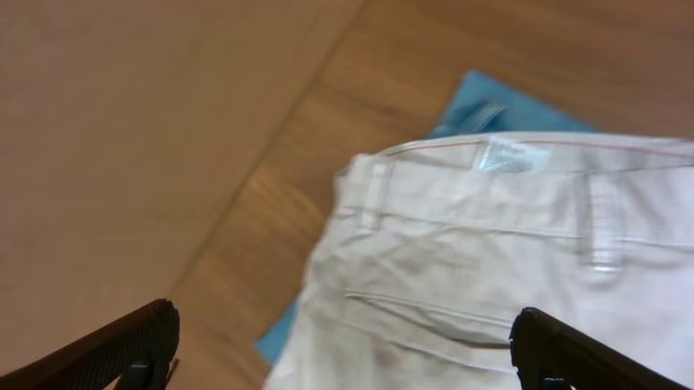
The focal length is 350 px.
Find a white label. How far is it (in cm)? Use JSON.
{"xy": [506, 157], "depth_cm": 22.6}
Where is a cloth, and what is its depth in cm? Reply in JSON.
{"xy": [490, 108], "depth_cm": 31.8}
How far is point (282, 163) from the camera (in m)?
0.377
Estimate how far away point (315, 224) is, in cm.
35.0
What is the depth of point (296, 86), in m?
0.388
